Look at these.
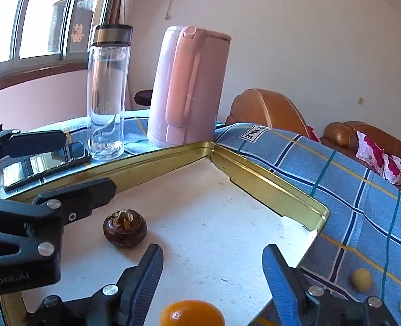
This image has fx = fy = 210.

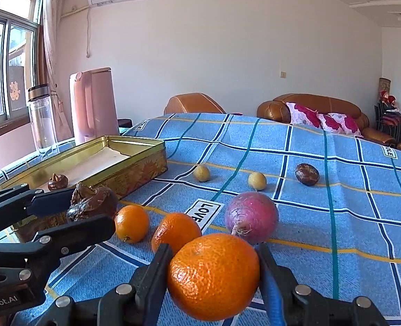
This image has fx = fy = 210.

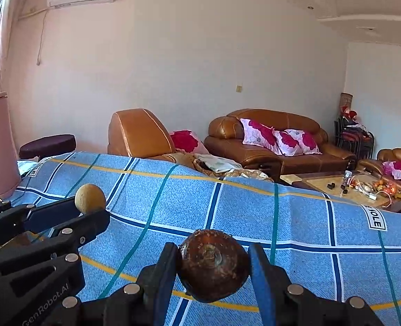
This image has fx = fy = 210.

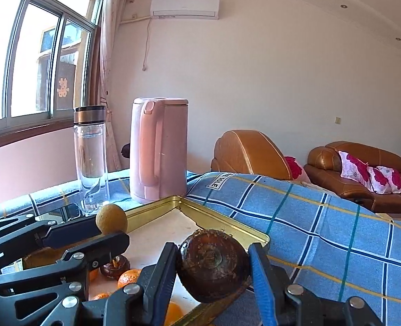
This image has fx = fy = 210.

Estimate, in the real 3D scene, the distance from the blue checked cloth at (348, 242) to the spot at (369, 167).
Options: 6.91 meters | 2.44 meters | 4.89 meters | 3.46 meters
2.44 meters
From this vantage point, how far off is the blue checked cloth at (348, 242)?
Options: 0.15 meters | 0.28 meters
0.28 meters
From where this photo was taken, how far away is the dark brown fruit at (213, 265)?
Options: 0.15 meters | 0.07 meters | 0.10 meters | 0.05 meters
0.10 meters
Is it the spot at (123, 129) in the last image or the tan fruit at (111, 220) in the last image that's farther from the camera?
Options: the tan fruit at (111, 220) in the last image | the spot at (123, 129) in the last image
the spot at (123, 129) in the last image
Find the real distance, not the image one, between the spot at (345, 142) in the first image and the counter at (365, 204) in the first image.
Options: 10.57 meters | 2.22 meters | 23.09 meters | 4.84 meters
2.22 meters
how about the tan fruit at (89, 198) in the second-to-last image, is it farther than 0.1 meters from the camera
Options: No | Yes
Yes
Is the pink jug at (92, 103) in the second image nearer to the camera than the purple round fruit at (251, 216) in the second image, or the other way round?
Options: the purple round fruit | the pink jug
the purple round fruit
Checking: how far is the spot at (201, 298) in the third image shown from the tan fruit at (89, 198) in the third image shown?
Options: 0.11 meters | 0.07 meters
0.11 meters
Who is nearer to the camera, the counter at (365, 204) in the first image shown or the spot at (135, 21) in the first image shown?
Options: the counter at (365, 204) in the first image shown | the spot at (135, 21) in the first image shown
the counter at (365, 204) in the first image shown
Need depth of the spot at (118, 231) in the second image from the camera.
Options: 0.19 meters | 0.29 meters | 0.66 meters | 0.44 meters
0.19 meters
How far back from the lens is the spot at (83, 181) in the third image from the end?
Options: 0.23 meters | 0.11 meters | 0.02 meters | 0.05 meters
0.23 meters
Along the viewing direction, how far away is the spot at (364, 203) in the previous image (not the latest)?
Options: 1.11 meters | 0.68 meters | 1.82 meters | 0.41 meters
1.11 meters
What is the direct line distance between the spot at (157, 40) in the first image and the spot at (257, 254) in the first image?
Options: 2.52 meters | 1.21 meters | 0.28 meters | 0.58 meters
2.52 meters
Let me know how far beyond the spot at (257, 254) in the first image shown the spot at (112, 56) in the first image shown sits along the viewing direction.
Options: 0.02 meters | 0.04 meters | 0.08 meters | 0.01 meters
0.08 meters
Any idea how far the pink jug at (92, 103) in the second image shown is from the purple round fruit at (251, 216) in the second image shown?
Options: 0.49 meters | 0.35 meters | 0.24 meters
0.49 meters
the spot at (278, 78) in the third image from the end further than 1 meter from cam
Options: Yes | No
Yes
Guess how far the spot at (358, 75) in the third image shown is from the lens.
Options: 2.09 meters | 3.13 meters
3.13 meters
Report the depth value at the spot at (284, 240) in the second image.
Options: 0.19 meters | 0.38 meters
0.19 meters
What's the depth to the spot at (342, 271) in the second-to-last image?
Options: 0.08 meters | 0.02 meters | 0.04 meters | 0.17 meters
0.17 meters
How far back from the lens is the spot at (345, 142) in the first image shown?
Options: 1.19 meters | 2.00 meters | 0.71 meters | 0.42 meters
2.00 meters
